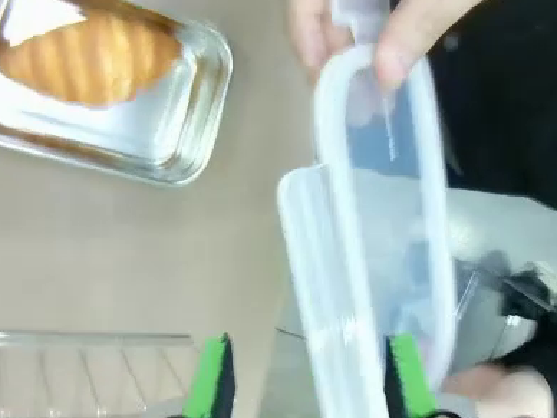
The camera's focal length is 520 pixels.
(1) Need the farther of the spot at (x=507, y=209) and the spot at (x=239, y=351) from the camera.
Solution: spot at (x=507, y=209)
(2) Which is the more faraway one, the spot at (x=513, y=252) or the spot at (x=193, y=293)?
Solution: spot at (x=513, y=252)
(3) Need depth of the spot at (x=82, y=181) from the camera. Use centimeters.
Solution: 41.2
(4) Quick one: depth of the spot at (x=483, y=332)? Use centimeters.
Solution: 222.5
